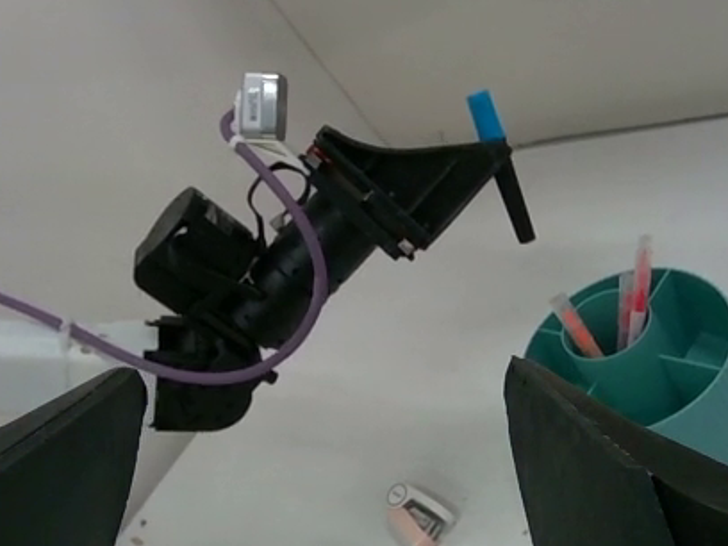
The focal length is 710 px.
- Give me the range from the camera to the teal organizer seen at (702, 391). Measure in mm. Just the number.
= 416
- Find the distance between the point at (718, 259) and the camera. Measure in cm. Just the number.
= 61.4
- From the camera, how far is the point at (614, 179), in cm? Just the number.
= 78.2
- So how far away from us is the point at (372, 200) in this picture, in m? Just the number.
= 0.442
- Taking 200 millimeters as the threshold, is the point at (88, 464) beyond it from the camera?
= no
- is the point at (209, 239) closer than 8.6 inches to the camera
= no
